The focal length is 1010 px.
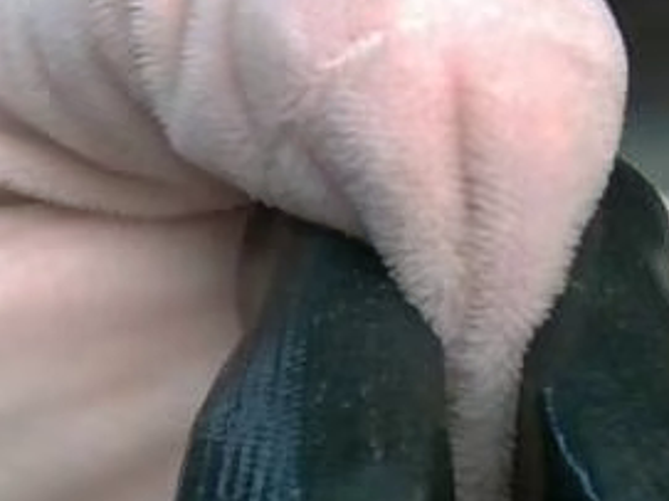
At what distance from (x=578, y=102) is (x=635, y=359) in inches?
0.73

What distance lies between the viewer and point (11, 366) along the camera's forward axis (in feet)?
0.369

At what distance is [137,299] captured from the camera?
11.1 cm

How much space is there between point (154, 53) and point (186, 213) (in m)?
0.026

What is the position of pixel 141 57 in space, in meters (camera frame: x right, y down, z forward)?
(-0.017, -0.017, 0.085)

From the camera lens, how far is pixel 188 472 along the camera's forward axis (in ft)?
0.209

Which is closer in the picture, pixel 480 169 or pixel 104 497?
pixel 480 169

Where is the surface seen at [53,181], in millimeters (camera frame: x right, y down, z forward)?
(-31, -8, 109)

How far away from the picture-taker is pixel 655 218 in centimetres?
7.5

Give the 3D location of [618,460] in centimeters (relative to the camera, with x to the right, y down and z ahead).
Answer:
(1.7, 1.2, 6.0)

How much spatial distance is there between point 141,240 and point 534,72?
0.056 meters

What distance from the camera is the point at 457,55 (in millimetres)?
67

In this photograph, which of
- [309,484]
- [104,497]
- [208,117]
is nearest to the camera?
[309,484]

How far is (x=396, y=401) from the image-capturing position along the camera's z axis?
0.203 ft

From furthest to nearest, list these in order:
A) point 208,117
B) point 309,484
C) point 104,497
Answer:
point 104,497 → point 208,117 → point 309,484

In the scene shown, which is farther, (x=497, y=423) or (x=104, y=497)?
(x=104, y=497)

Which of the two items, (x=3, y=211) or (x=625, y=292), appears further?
(x=3, y=211)

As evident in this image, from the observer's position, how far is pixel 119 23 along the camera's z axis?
8.6 cm

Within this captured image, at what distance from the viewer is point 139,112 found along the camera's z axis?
0.304ft

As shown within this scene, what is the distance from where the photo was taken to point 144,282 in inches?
4.35
